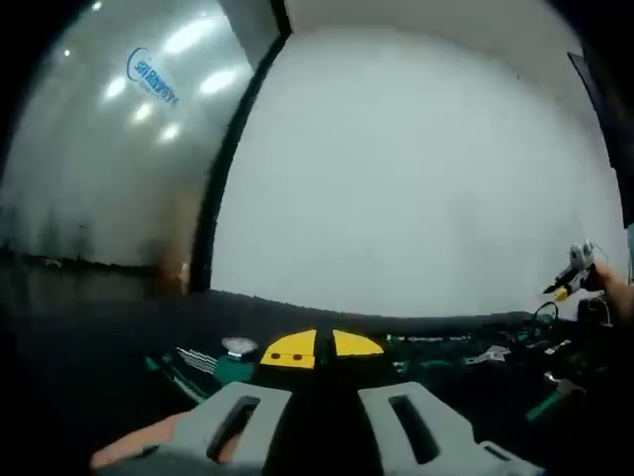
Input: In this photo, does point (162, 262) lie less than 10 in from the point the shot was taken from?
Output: no
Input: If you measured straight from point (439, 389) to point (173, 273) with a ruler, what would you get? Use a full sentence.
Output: The real-world distance between point (439, 389) and point (173, 273) is approximately 29 in.
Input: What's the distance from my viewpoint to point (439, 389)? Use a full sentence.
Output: The distance between the camera and point (439, 389) comes out to 5 in.
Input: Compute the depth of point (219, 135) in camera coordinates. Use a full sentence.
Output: Along the camera's viewing axis, point (219, 135) is 26 in out.
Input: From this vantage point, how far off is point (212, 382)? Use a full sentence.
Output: Point (212, 382) is at a depth of 6 in.
